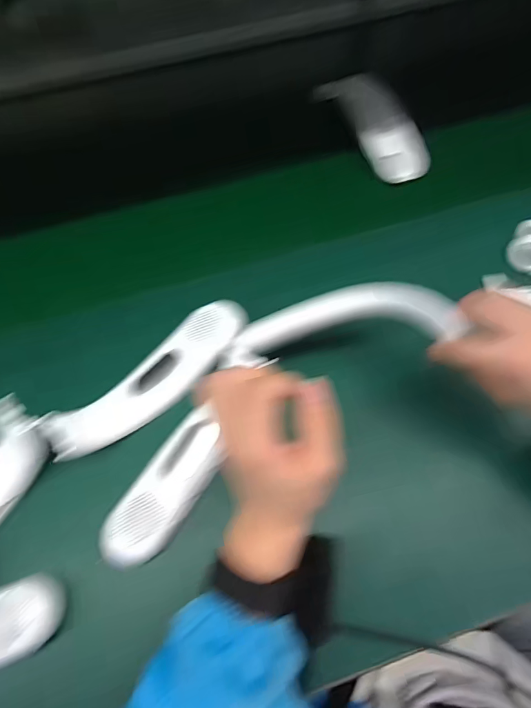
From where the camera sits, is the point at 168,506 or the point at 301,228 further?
the point at 301,228

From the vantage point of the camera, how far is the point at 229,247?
2.952ft

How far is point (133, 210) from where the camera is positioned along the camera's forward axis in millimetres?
831

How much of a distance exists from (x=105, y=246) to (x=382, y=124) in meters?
0.540

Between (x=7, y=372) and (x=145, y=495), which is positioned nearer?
(x=145, y=495)

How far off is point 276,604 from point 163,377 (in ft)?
0.711

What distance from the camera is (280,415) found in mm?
261

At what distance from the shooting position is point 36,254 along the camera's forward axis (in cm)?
73.0

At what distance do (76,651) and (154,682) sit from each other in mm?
459

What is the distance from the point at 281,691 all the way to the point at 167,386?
0.812ft

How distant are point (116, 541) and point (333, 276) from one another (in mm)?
662

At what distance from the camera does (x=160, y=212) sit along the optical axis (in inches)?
33.57

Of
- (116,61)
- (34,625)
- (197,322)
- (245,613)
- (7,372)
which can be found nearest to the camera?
(245,613)

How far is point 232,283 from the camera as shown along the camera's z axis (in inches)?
36.03

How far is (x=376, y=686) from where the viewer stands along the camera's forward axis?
42.6 cm

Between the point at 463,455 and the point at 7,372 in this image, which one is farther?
the point at 7,372

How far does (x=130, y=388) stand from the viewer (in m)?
0.400

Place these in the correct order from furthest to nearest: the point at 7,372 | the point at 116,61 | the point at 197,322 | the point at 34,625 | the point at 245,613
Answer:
the point at 116,61
the point at 7,372
the point at 197,322
the point at 34,625
the point at 245,613

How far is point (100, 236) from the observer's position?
2.646ft

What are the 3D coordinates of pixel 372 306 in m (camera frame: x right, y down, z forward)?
(0.086, -0.038, 0.341)

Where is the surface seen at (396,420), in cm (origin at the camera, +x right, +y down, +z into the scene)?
(14.2, 7.3, 46.1)

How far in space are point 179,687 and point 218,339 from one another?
26.8 cm

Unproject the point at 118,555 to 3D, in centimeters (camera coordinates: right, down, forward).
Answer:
(-12.0, 16.4, 34.4)
